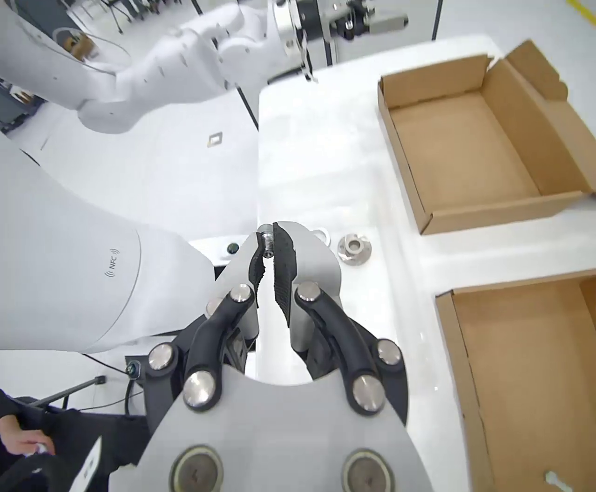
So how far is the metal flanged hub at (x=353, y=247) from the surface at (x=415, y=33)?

The direct distance between the metal flanged hub at (x=353, y=247) and the surface at (x=415, y=33) works out to 81.9 centimetres.

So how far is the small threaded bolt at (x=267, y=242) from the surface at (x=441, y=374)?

The direct distance between the small threaded bolt at (x=267, y=242) and the surface at (x=441, y=374) works out to 33.0 centimetres.

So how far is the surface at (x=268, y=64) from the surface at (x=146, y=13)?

The direct distance between the surface at (x=268, y=64) and the surface at (x=146, y=13) works out to 484.0 centimetres.

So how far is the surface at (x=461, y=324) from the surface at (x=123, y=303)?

The direct distance between the surface at (x=461, y=324) and the surface at (x=123, y=303) works out to 47.9 centimetres.

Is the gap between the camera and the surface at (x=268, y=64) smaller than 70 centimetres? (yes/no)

Yes.

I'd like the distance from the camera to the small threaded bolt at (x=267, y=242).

Looking through the camera, the small threaded bolt at (x=267, y=242) is about 12.5 centimetres away.

